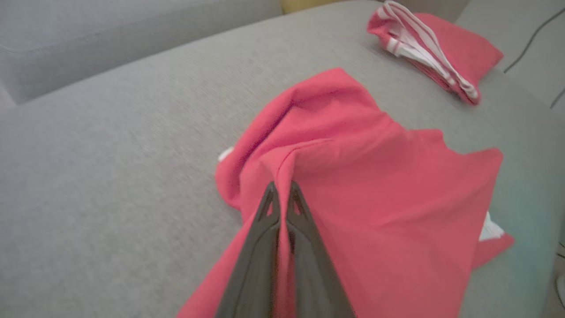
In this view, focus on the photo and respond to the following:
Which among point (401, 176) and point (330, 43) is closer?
point (401, 176)

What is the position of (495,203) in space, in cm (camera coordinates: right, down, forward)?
(21.4, 3.5, 20.7)

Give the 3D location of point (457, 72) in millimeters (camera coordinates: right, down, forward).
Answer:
(215, -119, 255)

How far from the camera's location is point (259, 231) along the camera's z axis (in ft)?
0.242

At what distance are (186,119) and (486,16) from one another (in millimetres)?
992

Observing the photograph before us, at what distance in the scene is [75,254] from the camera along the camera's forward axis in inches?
5.14

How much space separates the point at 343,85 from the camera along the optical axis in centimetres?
15.5

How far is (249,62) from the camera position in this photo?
0.253 m

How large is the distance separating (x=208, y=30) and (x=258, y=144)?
40.3 cm

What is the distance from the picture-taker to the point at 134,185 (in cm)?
15.8

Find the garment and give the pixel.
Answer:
(375,185)

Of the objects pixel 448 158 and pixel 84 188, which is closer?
pixel 84 188

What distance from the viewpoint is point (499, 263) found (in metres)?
0.180

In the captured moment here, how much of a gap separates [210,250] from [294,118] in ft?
0.347

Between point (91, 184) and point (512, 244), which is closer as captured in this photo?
point (91, 184)

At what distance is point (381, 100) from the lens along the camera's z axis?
243mm

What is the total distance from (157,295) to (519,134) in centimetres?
44.0

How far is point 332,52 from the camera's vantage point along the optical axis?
28.4 centimetres
